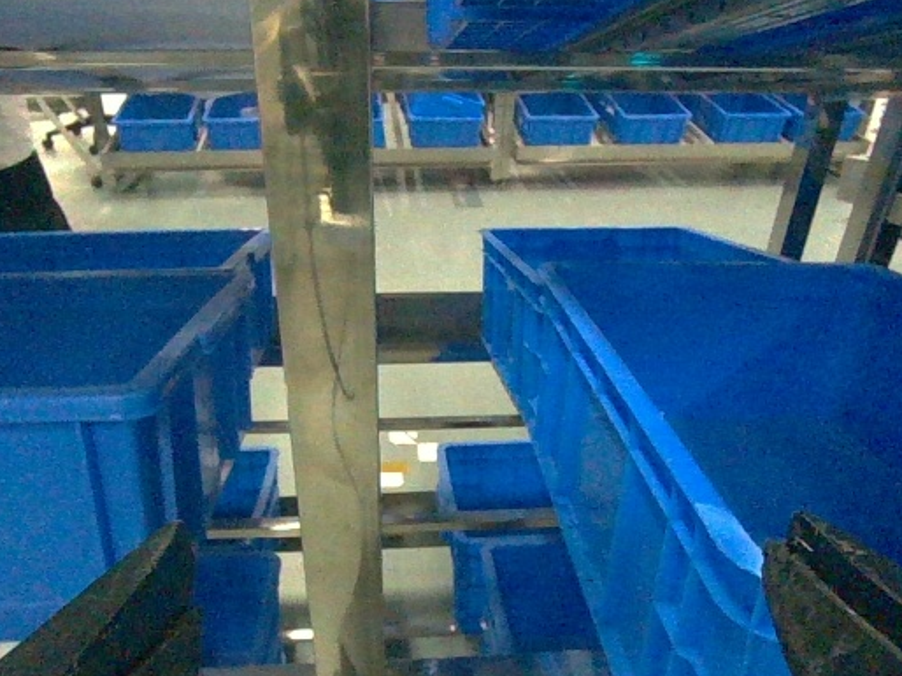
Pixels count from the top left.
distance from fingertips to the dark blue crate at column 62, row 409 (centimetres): 34.9
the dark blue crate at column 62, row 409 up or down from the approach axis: down
